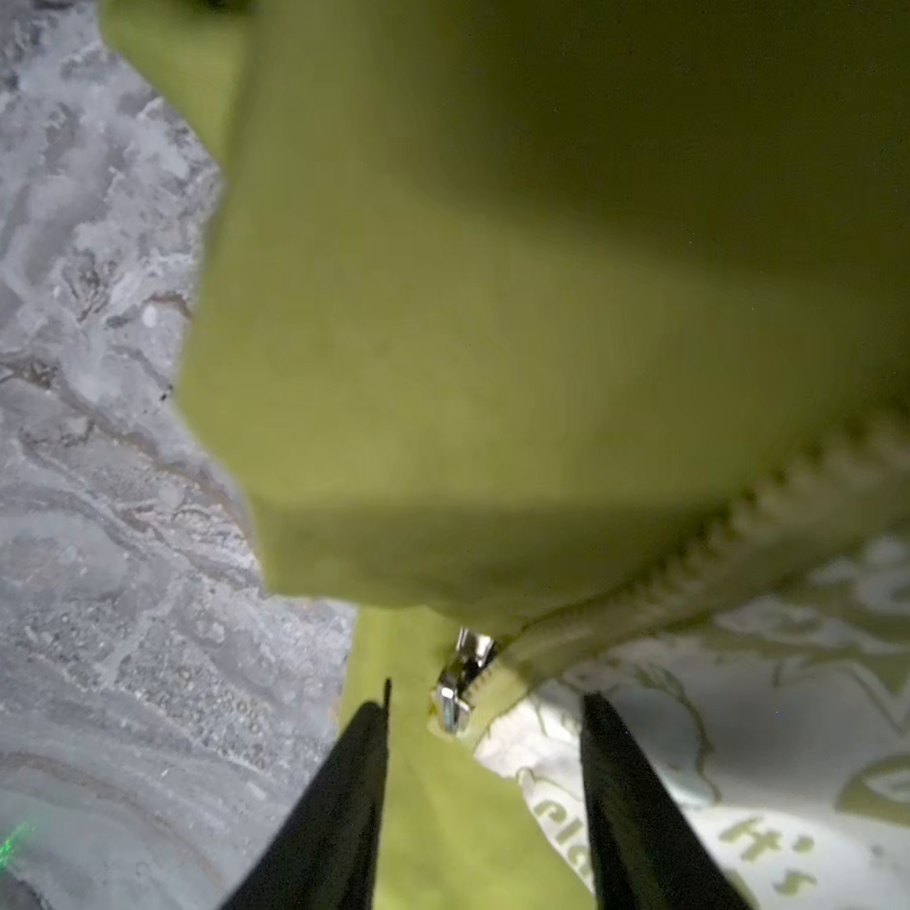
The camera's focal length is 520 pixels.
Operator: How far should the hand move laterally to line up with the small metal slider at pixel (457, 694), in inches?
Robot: Left by 0.2 inches
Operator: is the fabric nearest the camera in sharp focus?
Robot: no, it's blurry
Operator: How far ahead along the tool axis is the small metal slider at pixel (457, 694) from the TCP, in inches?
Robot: 0.9 inches
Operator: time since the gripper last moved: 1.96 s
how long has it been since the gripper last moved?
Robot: 1.96 s
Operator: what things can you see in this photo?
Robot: green fabric with a zipper, a white printed lining, a grey marbled surface and two gripper fingers
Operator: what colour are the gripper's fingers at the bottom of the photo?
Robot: the gripper's fingers are black.
